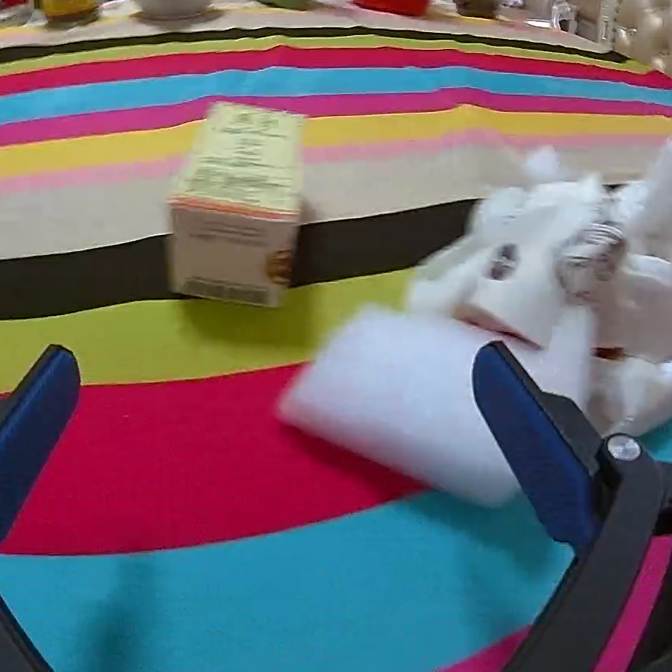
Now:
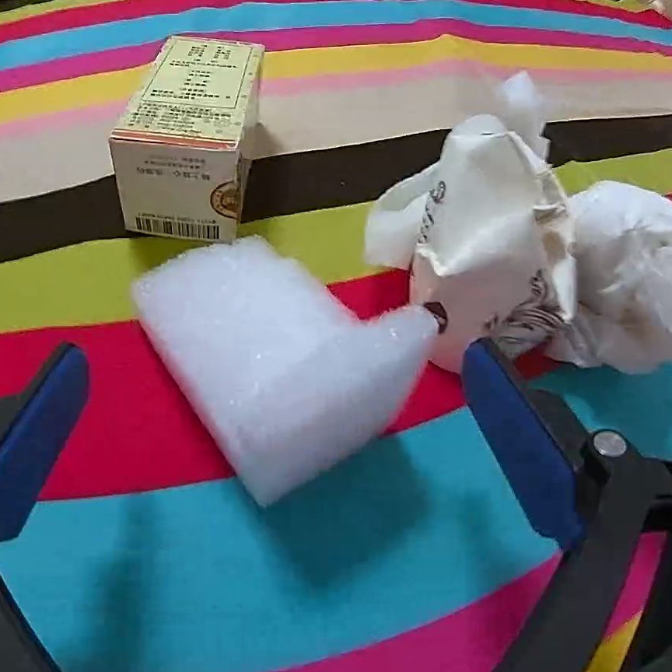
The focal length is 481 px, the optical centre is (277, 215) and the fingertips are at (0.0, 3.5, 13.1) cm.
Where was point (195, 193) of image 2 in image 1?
[249, 259]
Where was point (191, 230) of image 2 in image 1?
[241, 294]
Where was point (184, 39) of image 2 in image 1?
[230, 107]
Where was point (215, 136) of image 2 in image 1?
[274, 206]
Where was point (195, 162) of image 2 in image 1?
[252, 230]
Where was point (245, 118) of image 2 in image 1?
[298, 189]
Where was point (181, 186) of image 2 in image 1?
[236, 252]
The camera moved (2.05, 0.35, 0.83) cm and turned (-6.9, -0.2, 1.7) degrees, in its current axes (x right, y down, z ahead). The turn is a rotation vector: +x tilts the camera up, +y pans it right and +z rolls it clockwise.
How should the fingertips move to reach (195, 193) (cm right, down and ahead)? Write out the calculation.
Same point in image 1: (249, 259)
Lens distortion: small
Corrected for the turn = (249, 259) rotated by (6.9, 0.2, -1.7) degrees = (251, 202)
Disparity in x = 251 − 195 = 56 px
Pixels from centre = 251 − 277 = -26 px
Depth = (focal length × move right − pixels from centre × move ahead) ÷ disparity = (481 × 2.05 − (-26) × 0.83) ÷ 56 = (986.05 − (-21.58)) ÷ 56 = 1007.63 ÷ 56 = 18.0 cm
Right of the camera = (x − centre x) × depth ÷ focal length = (195 − 277) × 18.0 ÷ 481 = -3.1 cm
Down from the camera = (y − centre y) × depth ÷ focal length = (193 − 215) × 18.0 ÷ 481 = -0.8 cm
From the fingertips = (right, down, depth) − fingertips = (-3.1, -0.8, 18.0) − (0.0, 3.5, 13.1) = (-3.1, -4.3, 4.9) cm
Would closing now pinch that exact spot? no
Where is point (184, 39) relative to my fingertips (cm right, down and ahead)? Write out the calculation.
Same point in image 1: (230, 107)
Lens distortion: too large to triangulate
Depth ≈ 23.6 cm
Right of the camera ≈ -4.8 cm
Down from the camera ≈ -9.2 cm
From the fingertips = (right, down, depth) − fingertips = (-4.8, -9.2, 23.6) − (0.0, 3.5, 13.1) = (-4.8, -12.7, 10.5) cm
Would closing now pinch that exact spot? no
